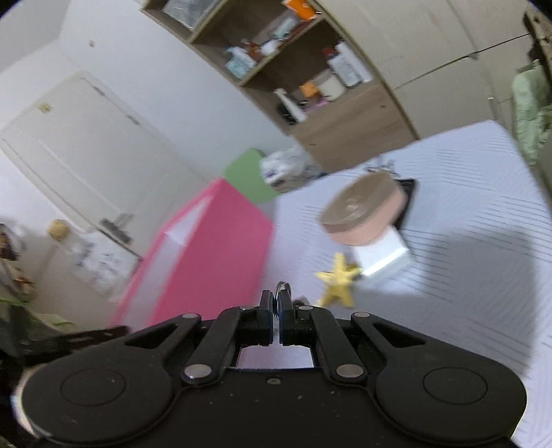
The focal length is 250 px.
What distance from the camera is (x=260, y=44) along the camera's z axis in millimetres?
932

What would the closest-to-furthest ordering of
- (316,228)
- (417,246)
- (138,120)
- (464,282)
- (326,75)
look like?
1. (464,282)
2. (417,246)
3. (316,228)
4. (326,75)
5. (138,120)

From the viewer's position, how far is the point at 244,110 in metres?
1.35

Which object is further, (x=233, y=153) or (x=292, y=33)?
(x=233, y=153)

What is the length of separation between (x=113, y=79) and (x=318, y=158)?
148.9 cm

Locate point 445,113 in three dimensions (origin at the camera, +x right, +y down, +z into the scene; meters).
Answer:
(0.628, -0.463, 0.708)

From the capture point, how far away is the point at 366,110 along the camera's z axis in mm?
847

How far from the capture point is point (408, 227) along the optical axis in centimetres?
20.5

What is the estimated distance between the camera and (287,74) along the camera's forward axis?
1.06 meters

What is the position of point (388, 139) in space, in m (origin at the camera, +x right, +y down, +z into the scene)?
(0.463, -0.406, 0.911)

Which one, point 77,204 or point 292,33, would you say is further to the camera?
point 77,204

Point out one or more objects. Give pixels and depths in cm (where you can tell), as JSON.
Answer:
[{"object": "bench", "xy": [465, 275], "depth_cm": 14.1}, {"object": "metal ring", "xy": [283, 286]}]

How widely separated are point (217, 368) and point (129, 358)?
0.03m

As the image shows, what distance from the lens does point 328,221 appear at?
21.9 cm

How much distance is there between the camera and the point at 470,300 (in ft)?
0.42

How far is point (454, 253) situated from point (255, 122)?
1445mm

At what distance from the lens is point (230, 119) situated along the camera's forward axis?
4.644ft

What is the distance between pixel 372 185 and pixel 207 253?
7.06 inches
